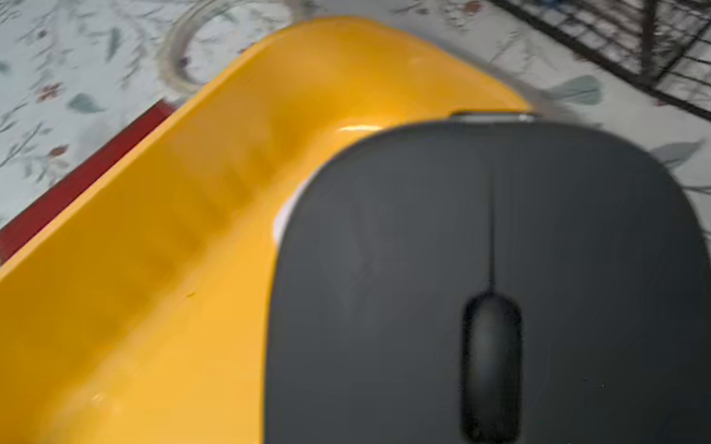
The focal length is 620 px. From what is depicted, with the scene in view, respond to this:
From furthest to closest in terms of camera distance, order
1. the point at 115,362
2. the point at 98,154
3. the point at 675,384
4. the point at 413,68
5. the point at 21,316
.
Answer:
1. the point at 98,154
2. the point at 115,362
3. the point at 21,316
4. the point at 413,68
5. the point at 675,384

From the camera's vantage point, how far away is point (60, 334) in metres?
0.299

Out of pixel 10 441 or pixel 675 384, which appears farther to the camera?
pixel 10 441

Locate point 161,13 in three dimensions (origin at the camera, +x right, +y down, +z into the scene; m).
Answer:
(-0.126, -0.135, 0.446)

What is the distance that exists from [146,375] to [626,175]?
0.904 feet

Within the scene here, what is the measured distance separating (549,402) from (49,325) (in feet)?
0.874

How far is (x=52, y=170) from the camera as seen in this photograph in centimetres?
40.2

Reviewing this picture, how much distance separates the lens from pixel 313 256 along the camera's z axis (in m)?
0.074

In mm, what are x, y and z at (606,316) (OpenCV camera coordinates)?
(28, 10, 67)

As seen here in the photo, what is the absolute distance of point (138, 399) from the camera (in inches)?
11.94

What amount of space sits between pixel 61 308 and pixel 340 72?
0.145 meters

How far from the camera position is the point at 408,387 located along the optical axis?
71mm

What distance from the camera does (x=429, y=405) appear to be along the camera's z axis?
70mm

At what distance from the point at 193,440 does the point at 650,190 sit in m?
0.252

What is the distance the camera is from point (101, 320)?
30.7 centimetres

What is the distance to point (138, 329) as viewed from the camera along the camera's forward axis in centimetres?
31.7

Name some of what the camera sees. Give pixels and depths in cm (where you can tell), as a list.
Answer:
- box [73, 300]: 29.5 cm
- black mouse [494, 349]

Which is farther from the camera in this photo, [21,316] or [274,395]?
[21,316]
